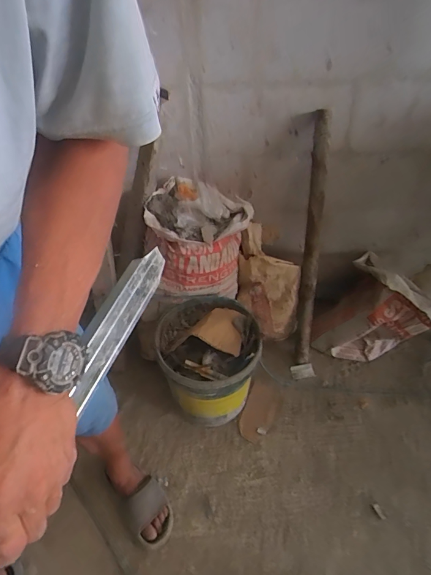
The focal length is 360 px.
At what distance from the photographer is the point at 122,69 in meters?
0.246

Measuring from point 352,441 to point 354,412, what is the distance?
9.6 centimetres

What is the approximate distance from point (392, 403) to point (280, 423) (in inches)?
16.03

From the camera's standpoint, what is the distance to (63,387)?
0.302 metres

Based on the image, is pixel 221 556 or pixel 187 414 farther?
pixel 187 414

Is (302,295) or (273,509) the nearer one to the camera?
(273,509)

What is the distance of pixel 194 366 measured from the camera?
99.3 cm

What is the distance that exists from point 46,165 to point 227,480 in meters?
1.024

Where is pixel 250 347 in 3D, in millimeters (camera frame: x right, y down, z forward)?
(101, 171, 1021)

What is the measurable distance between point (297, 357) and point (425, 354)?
0.500m

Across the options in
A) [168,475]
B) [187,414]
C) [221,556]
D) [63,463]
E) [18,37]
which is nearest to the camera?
[18,37]

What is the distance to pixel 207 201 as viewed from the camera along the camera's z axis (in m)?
1.011

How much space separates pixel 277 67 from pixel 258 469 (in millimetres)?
1190

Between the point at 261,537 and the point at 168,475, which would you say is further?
the point at 168,475

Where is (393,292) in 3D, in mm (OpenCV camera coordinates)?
(575, 17, 1152)

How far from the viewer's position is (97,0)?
8.63 inches

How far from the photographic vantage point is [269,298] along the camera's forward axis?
125.7cm

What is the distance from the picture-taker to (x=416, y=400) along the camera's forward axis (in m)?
1.256

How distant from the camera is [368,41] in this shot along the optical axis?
0.904 m

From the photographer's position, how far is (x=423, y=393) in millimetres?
1269

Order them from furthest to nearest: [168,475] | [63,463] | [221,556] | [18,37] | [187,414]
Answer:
[187,414], [168,475], [221,556], [63,463], [18,37]

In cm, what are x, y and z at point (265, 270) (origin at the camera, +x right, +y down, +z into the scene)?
(16.3, -5.7, 116.4)

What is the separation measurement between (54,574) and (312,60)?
1543mm
